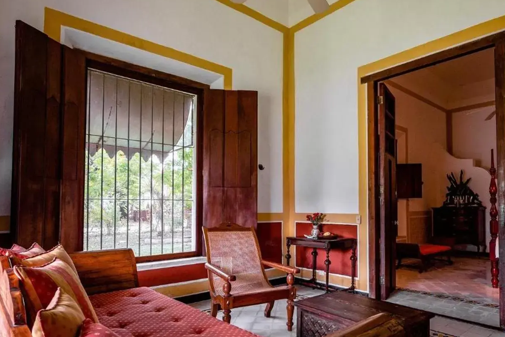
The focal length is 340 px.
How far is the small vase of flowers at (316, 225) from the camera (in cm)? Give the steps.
Edge pixels: (316, 212), (316, 239)
Real span ≈ 34.8 cm
Span in pixels = 239 - 212 = 27 px
Depth = focal length × real span / span in pixels = 340 × 34.8 / 27 = 438.2 cm
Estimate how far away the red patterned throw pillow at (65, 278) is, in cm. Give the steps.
Edge pixels: (15, 267), (98, 321)
Real span ≈ 38.8 cm
Span in pixels = √((98 - 15)² + (321 - 267)²) = 99 px
Depth = focal length × real span / span in pixels = 340 × 38.8 / 99 = 133.3 cm
